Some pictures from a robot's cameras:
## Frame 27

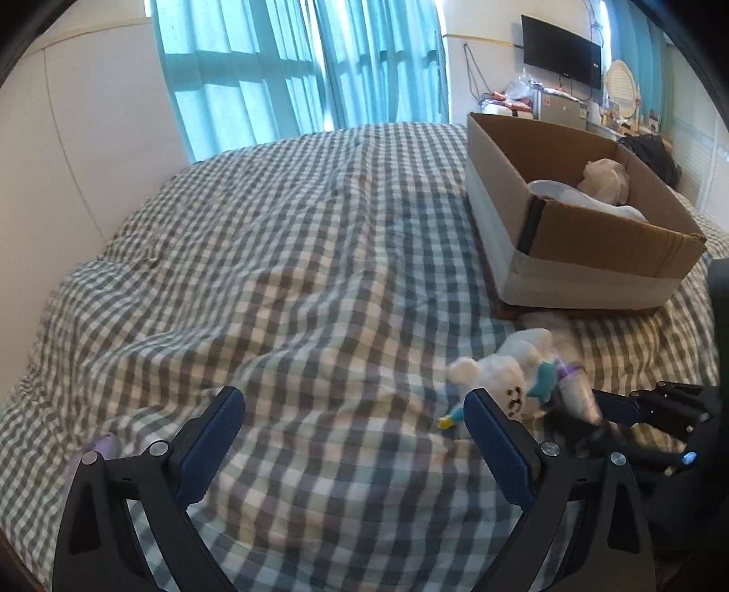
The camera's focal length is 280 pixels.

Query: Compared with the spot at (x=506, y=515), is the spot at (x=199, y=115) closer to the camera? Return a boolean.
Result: false
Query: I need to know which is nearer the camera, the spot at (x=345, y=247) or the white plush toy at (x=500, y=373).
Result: the white plush toy at (x=500, y=373)
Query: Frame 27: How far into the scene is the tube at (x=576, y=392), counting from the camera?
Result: 4.8 inches
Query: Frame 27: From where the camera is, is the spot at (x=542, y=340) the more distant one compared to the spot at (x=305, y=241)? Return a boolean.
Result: false
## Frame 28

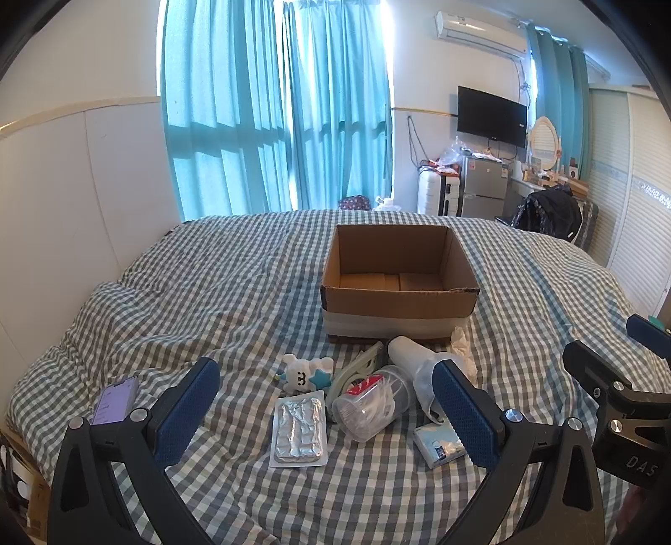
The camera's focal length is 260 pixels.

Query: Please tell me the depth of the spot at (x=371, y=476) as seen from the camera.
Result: 8.3 inches
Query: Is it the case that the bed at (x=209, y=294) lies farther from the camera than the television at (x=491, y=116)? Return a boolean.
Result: false
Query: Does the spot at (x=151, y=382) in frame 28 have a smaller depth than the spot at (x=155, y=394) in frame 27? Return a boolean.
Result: false
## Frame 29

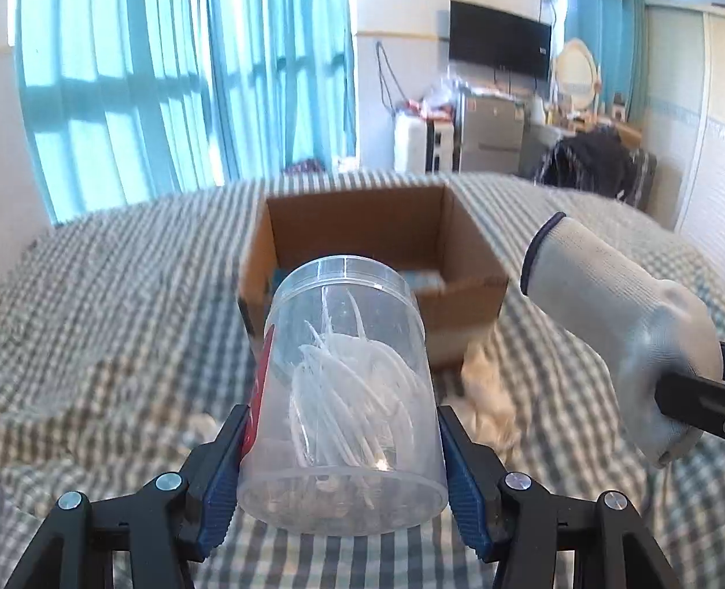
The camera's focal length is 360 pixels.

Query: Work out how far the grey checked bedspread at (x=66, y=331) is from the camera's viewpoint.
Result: 13.9 inches
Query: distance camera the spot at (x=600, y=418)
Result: 10.2 inches
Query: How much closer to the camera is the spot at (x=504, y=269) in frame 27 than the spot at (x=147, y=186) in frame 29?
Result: 40.1 inches
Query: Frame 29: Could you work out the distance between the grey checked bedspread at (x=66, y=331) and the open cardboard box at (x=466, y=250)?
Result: 20.2 inches
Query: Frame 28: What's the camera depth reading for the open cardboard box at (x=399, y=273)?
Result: 20.1 inches
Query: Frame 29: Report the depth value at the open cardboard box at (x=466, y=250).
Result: 14.3 inches
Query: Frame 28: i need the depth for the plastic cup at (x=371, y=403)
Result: 10.0 inches
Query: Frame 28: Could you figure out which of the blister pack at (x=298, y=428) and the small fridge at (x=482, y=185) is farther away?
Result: the small fridge
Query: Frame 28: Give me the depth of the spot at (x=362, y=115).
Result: 76.4 inches
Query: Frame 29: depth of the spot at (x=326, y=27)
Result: 69.9 inches
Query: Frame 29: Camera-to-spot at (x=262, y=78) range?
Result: 75.1 inches
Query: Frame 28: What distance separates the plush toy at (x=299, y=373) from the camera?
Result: 12.4 inches
